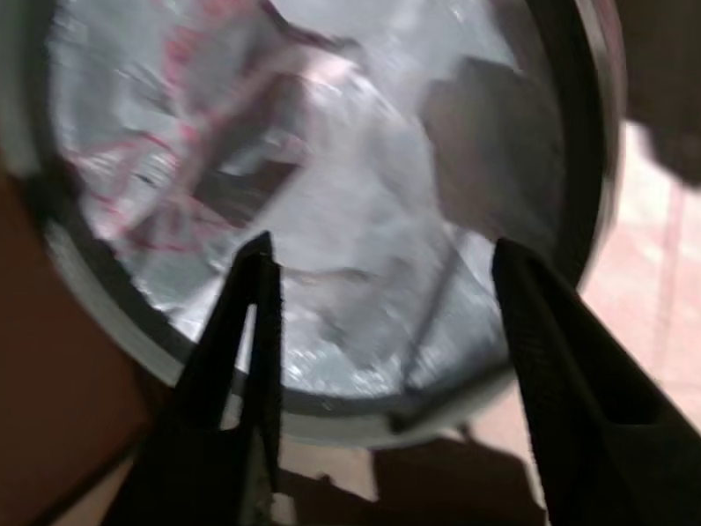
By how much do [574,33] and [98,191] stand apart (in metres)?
0.220

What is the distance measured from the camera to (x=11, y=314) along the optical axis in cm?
60.7

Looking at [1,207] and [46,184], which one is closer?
[46,184]

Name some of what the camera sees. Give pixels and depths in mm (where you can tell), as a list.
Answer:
- bin (591, 133): 179 mm
- bag (344, 116)

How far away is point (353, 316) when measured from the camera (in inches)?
10.14

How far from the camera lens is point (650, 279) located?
435 millimetres

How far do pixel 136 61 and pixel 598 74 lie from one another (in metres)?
0.186

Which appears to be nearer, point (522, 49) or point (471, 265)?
point (522, 49)

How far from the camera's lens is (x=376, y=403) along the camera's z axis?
255mm

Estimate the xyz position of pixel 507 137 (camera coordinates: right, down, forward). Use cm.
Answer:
(5.5, -4.4, 20.0)

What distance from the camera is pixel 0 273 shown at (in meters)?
0.593

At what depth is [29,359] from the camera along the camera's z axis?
62.7 cm

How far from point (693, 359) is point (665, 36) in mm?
243

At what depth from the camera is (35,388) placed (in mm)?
636

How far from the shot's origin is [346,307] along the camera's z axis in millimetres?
258

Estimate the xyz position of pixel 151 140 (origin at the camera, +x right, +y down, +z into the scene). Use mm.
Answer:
(-92, -56, 262)

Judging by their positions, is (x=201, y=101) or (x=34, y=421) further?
(x=34, y=421)

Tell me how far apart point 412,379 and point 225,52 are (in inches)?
6.29
